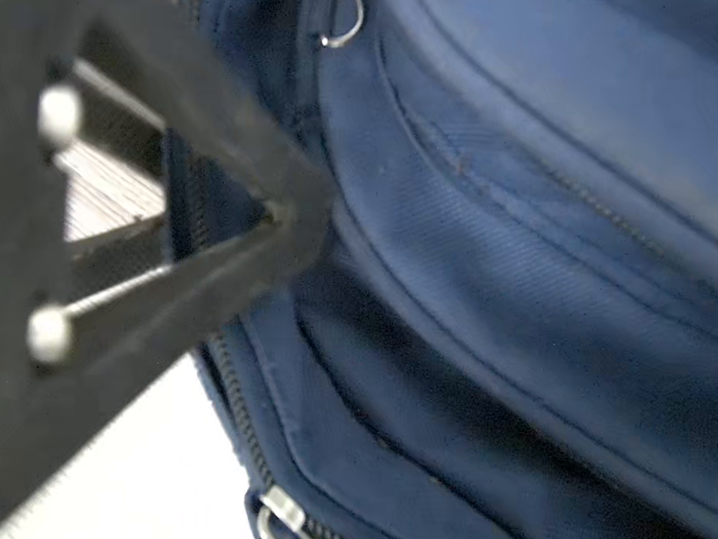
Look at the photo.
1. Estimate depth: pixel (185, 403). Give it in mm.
167
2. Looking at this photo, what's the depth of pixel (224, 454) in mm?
166
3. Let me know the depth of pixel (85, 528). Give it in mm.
169
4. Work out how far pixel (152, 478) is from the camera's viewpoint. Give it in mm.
168
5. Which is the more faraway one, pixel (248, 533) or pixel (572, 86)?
pixel (248, 533)
